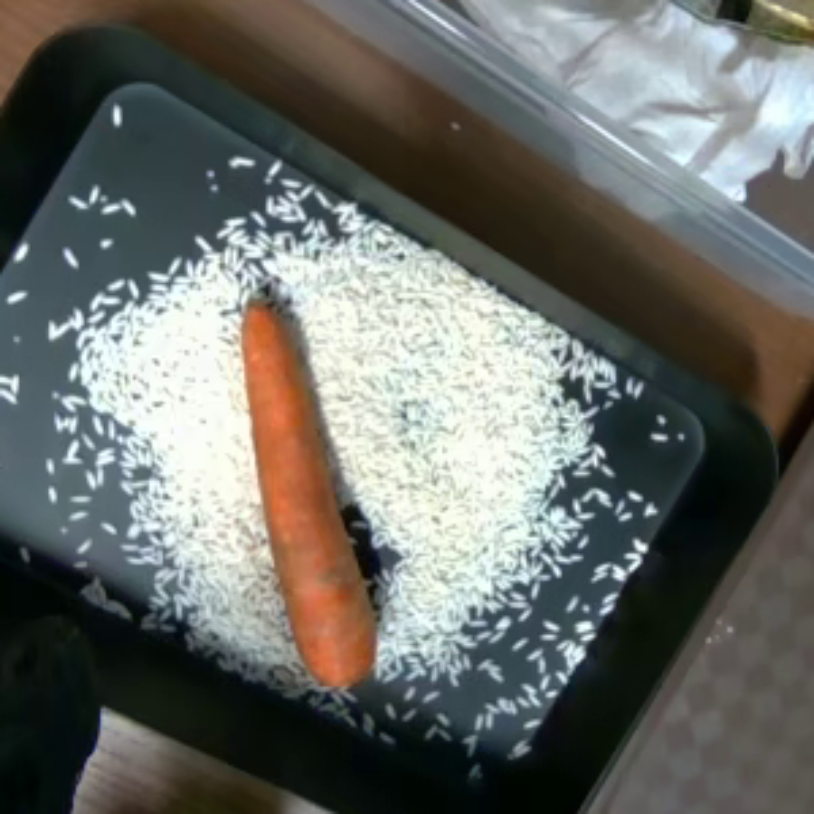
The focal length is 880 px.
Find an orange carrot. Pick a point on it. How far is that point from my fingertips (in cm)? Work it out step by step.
Where the fingertips would meet: pixel (485, 662), depth ≈ 9.5 cm
Orange carrot: pixel (329, 606), depth ≈ 29.2 cm
Ahead = object depth − fingertip depth = 29.2 − 9.5 = 19.7 cm
Right of the fingertips ≈ -5.4 cm
Down from the fingertips ≈ 5.1 cm
Straight-line distance = √(ahead² + right² + down²) = √(19.7² + (-5.4)² + 5.1²) = 21.1 cm
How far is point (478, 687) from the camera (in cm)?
33.2
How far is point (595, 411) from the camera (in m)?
0.33
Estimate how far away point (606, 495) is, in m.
0.33
